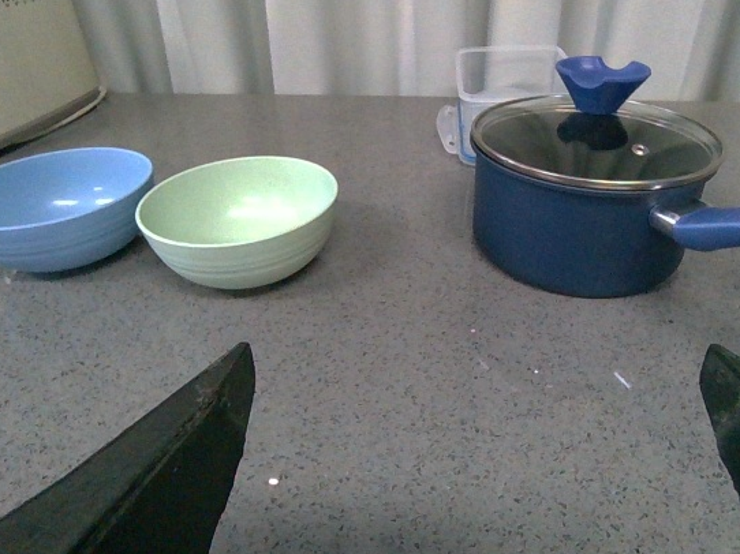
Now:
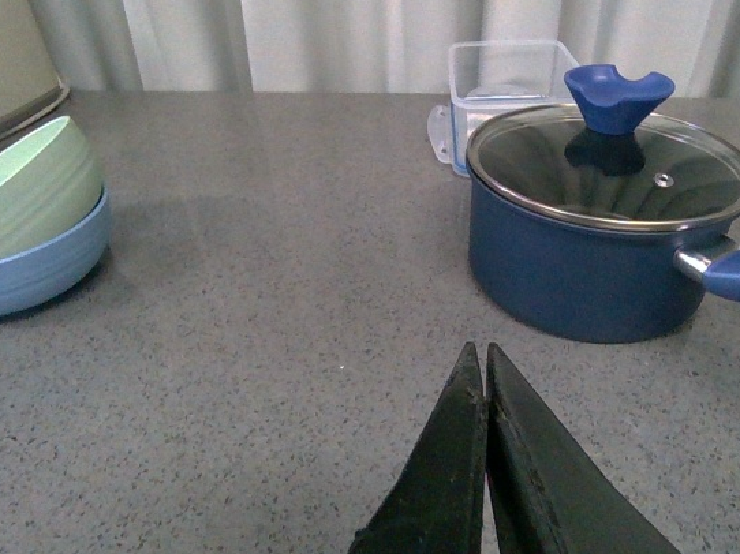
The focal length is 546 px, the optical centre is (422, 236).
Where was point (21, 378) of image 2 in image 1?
[83, 319]
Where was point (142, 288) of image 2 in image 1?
hidden
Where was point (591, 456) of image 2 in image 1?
[577, 381]
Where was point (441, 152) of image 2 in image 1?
[449, 144]
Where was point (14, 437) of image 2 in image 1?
[82, 362]
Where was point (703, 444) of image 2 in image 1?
[674, 374]
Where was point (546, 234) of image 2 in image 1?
[539, 195]
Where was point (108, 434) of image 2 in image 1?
[161, 361]
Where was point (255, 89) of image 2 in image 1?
[277, 92]
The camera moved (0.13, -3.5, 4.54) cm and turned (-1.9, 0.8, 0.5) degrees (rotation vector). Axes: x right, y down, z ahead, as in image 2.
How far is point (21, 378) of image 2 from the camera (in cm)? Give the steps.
In image 1: (83, 319)
Lens distortion: small
Corrected for the turn = (83, 319) rotated by (1.9, -0.8, -0.5) degrees = (75, 304)
Disparity in y = 304 - 378 = -74 px
Pixels from centre = 304 - 236 = 68 px
Depth = (focal length · move down - pixels from centre · move ahead) / disparity = (546 · (-3.5) - 68 · 4.54) / (-74) = (-1911 - 308.72) / (-74) = -2219.72 / (-74) = 30.0 cm
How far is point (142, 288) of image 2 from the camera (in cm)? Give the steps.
In image 1: hidden, so can't triangulate
Depth ≈ 36.8 cm
